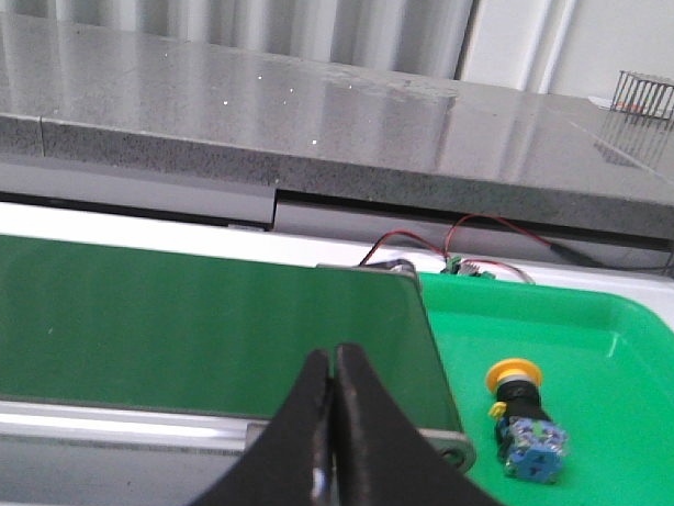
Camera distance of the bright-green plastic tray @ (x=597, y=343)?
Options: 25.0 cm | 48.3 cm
48.3 cm

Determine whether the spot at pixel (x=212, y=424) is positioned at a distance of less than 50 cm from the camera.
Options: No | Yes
Yes

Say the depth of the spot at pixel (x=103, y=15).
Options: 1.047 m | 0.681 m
1.047 m

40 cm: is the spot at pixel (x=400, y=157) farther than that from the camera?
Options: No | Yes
Yes

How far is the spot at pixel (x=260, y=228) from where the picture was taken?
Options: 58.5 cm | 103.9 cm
58.5 cm

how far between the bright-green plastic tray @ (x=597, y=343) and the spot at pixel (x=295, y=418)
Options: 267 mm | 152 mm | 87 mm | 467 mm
467 mm

